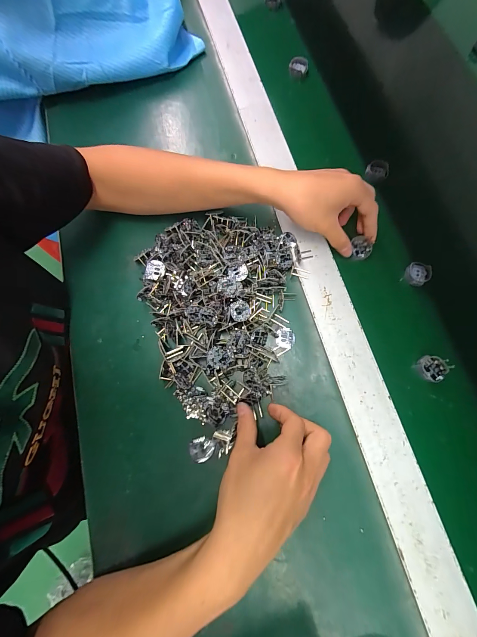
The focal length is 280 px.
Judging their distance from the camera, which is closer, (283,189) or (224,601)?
(224,601)

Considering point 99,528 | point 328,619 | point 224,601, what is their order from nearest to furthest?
point 224,601, point 328,619, point 99,528

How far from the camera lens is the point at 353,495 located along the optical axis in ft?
0.939

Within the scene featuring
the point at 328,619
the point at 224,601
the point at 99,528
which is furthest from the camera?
the point at 99,528

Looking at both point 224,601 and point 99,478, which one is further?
point 99,478

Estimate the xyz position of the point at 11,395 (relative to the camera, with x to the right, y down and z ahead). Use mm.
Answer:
(-203, 67, 255)

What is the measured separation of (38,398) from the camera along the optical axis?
0.918ft

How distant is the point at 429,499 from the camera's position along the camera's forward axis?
27.7 centimetres

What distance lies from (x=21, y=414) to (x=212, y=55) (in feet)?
1.851

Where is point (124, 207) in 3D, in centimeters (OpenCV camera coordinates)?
(-14.3, -14.1, 34.7)

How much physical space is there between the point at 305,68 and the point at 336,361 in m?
0.461

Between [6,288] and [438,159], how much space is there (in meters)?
1.122

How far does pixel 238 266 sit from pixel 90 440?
257 mm

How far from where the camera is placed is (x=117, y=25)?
1.275 ft

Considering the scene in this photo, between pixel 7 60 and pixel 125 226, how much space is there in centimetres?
26.7

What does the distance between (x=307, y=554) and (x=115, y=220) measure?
447mm

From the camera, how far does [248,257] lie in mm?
330

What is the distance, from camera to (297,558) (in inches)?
10.89

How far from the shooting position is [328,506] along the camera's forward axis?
28.6cm

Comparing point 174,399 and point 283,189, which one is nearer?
point 283,189

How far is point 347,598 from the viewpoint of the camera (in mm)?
266

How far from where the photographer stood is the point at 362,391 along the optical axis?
30.6cm

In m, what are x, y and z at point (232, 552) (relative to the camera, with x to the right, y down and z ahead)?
(-0.004, 0.169, 0.208)
